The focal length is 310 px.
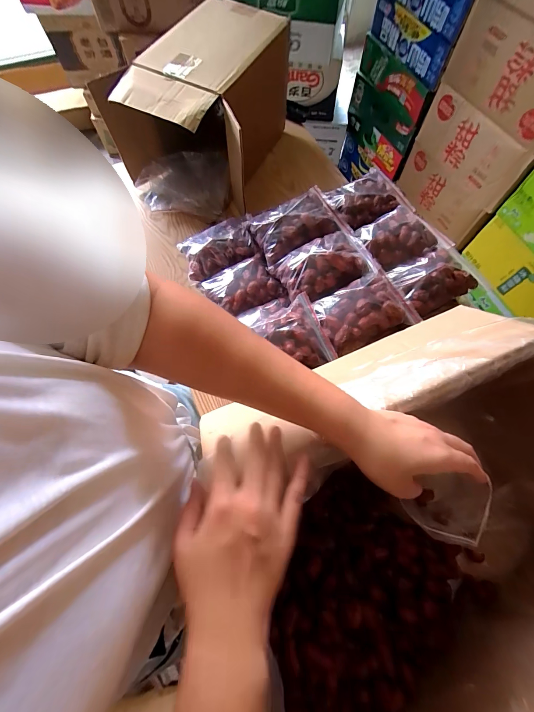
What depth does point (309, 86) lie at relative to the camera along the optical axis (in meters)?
1.229

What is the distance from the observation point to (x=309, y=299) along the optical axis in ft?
1.771

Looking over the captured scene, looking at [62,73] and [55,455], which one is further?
[62,73]

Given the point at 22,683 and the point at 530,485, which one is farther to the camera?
the point at 530,485

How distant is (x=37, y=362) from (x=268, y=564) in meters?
0.220

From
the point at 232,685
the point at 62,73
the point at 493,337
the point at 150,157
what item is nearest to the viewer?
the point at 232,685

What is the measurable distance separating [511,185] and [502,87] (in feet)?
0.870

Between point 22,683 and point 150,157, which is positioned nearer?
point 22,683

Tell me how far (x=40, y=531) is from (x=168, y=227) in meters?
0.735

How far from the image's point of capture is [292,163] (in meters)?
0.818

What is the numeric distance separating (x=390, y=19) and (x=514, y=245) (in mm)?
969

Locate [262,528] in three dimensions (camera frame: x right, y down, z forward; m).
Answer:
(-0.003, 0.131, 0.253)

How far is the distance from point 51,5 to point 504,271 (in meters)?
2.183

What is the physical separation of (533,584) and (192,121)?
916 mm

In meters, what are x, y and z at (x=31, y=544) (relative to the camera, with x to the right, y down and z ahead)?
(-0.118, 0.093, 0.168)

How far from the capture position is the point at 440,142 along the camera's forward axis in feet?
3.434

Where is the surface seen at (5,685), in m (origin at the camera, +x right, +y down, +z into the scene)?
(-0.111, 0.139, 0.148)

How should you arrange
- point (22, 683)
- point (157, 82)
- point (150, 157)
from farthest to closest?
point (150, 157), point (157, 82), point (22, 683)

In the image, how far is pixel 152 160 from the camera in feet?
2.451

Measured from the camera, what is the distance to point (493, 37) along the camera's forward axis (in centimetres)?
79.5

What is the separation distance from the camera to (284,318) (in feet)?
1.639

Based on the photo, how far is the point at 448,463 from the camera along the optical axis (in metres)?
0.288

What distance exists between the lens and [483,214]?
3.357 feet
